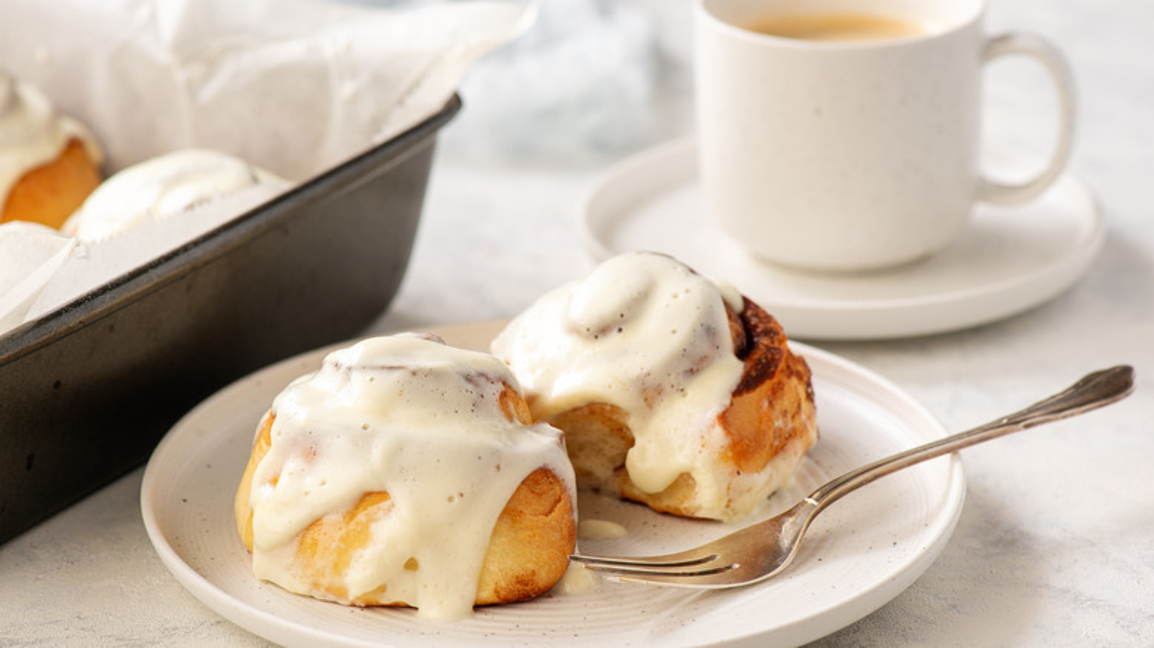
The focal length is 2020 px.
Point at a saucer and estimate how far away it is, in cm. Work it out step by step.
Pixel: (875, 298)
Opposite edges: (586, 231), (1083, 271)
Size in pixels = √((1083 - 586)² + (271 - 231)²) = 499 px
True size ≈ 16.2 cm
Distance = focal length · true size / size in pixels = 2020 · 16.2 / 499 = 65.6 cm
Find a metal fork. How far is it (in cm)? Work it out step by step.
Pixel: (792, 525)
Opposite edges: (596, 570), (1134, 375)
Size in pixels = √((1134 - 596)² + (570 - 375)²) = 572 px
True size ≈ 13.8 cm
Distance = focal length · true size / size in pixels = 2020 · 13.8 / 572 = 48.7 cm
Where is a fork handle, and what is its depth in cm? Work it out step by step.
Pixel: (1014, 422)
Opposite edges: (807, 499), (1132, 378)
Size in pixels = √((1132 - 807)² + (499 - 378)²) = 347 px
True size ≈ 9.0 cm
Distance = focal length · true size / size in pixels = 2020 · 9.0 / 347 = 52.4 cm
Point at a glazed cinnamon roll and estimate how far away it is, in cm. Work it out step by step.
Pixel: (407, 483)
Opposite edges: (247, 468), (573, 497)
Size in pixels = √((573 - 247)² + (497 - 468)²) = 327 px
True size ≈ 7.6 cm
Distance = focal length · true size / size in pixels = 2020 · 7.6 / 327 = 46.9 cm
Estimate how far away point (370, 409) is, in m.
0.472
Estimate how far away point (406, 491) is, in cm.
46.3
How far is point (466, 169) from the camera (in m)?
0.777
